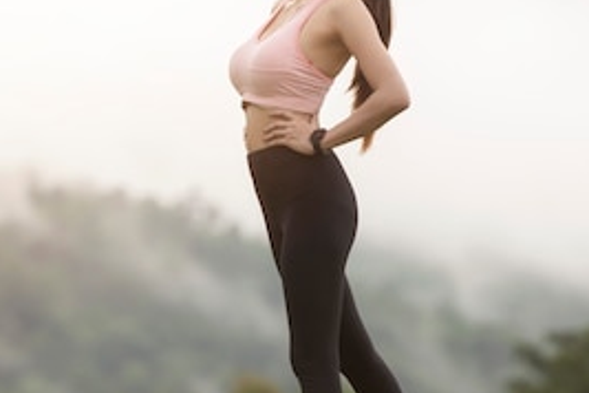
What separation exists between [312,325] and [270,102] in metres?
1.44

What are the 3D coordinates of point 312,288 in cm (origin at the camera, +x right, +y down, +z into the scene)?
(11, 56, 837)

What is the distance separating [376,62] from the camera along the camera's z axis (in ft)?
27.9

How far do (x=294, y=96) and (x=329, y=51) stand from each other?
1.19 ft

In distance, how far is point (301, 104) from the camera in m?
8.61

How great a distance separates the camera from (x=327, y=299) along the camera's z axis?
8409 mm

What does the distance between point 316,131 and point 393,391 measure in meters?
1.81

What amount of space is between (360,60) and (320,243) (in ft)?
3.87

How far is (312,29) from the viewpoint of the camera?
340 inches

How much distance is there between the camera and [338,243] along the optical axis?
27.7 ft

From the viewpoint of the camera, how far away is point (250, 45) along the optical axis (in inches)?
348

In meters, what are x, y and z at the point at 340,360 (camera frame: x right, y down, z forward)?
(0.30, 1.07, 8.88)

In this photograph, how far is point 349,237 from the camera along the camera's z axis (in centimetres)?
862

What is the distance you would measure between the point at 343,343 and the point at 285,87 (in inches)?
67.1

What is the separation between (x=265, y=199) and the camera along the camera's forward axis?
8787 millimetres

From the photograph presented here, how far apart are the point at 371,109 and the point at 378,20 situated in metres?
0.97

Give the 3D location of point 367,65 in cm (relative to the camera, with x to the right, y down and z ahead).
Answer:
(45, -82, 851)

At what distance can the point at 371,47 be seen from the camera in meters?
8.50
